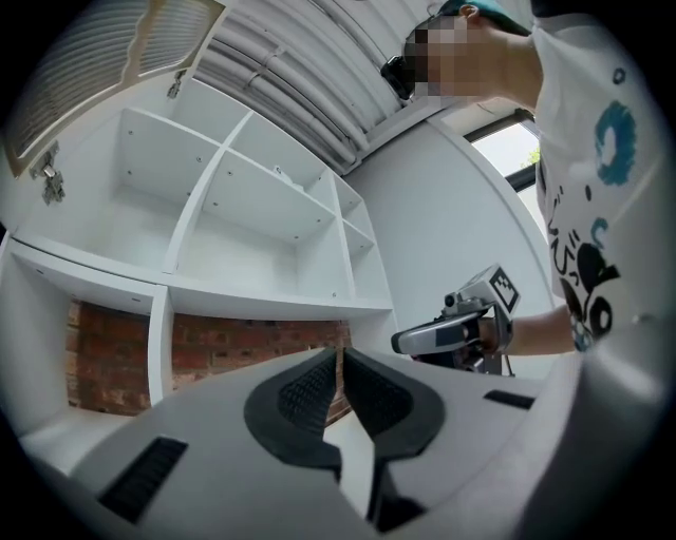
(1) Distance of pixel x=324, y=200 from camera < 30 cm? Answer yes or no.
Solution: no
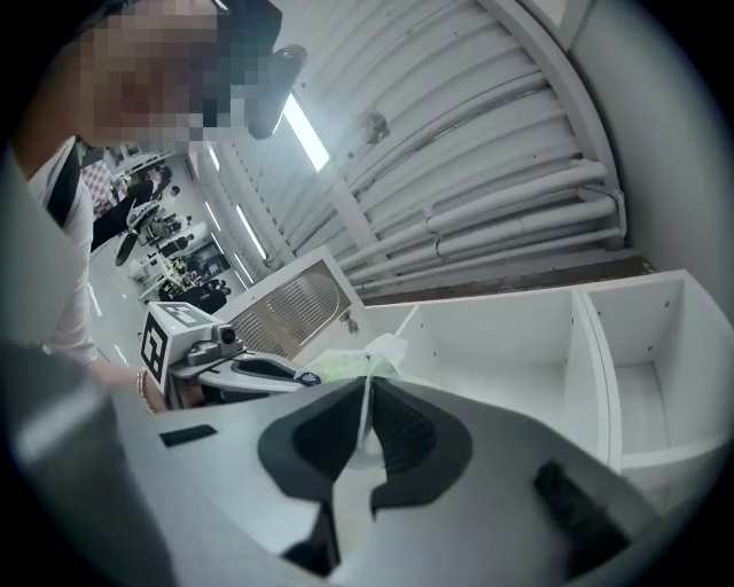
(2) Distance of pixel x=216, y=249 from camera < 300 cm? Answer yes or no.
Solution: no
